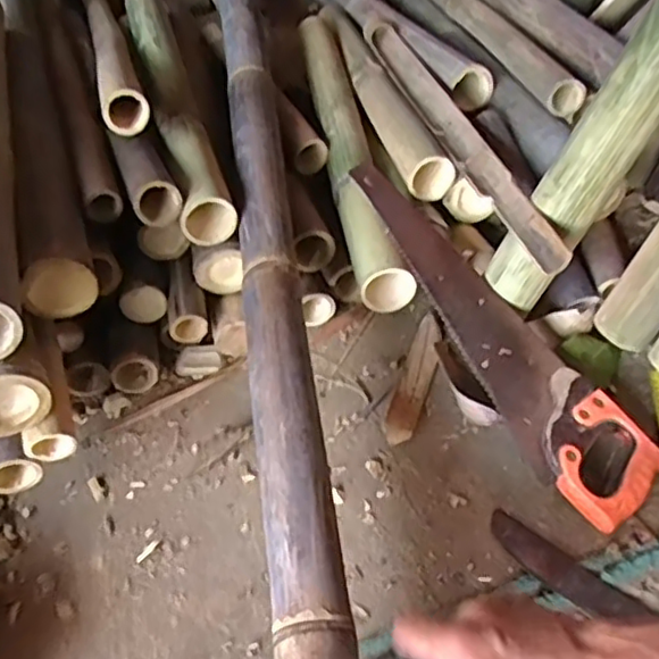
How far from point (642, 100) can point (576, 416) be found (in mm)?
318

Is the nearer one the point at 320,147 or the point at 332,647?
the point at 332,647

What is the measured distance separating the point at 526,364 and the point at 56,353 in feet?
1.616

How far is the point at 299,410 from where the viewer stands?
0.637m

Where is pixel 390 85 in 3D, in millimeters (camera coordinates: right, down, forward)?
(88, -353, 1036)

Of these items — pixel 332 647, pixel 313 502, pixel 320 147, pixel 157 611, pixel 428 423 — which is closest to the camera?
pixel 332 647

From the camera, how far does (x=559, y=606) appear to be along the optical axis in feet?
2.059

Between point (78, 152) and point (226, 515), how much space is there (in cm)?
44.9

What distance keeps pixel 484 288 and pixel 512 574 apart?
1.041 ft

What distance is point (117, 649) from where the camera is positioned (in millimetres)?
641

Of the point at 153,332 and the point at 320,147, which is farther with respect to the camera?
the point at 320,147

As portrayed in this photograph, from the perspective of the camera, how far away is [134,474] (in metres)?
0.768

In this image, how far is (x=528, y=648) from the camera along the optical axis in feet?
1.559

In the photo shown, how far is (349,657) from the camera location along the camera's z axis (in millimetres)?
506

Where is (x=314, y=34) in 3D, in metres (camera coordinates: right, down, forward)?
(-0.025, -0.485, 1.178)

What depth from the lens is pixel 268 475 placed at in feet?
1.991

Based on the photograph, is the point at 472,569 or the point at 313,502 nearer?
the point at 313,502

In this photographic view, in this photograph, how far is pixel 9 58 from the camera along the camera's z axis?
929 mm

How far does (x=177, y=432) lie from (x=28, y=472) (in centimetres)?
16.6

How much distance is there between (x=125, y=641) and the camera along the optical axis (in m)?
0.646

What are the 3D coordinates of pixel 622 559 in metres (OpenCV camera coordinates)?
(0.272, 0.214, 0.655)

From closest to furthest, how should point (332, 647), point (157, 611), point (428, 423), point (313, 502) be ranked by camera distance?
point (332, 647), point (313, 502), point (157, 611), point (428, 423)

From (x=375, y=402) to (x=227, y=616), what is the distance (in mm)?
284
